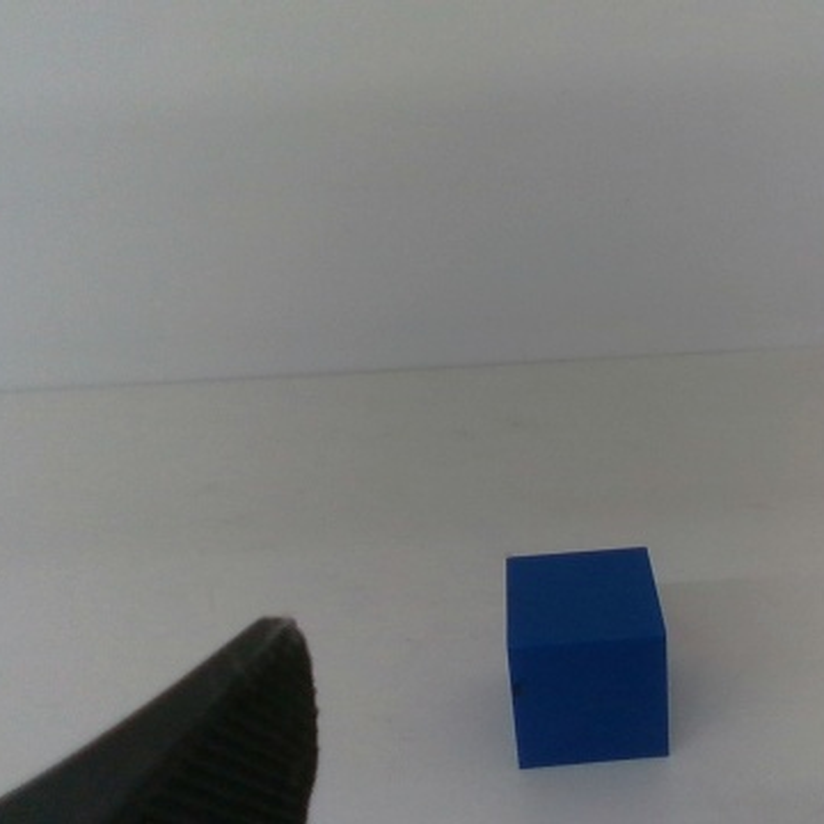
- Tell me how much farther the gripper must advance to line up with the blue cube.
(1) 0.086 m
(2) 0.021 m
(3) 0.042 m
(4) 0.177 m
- 4
